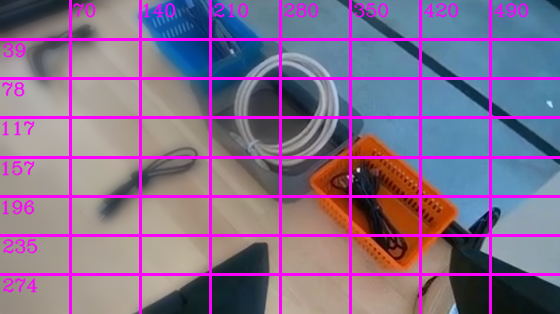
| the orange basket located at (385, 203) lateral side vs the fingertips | Right. |
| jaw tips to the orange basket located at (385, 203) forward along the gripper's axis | 37.6 centimeters. |
